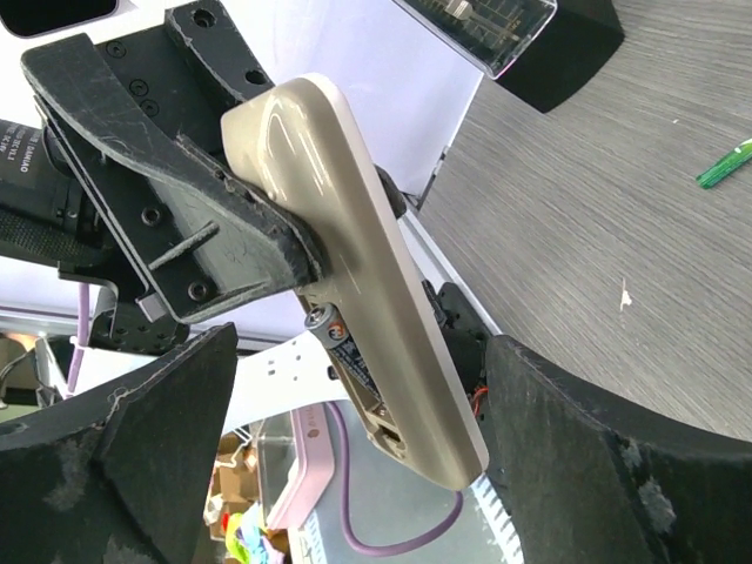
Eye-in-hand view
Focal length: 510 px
In the camera image, which side of the green battery is the gripper on: left or right?
Answer: Left.
Does forward motion of 9.6 cm put the gripper's fingertips on the far side of the point level with the green battery? True or false?
Answer: False.
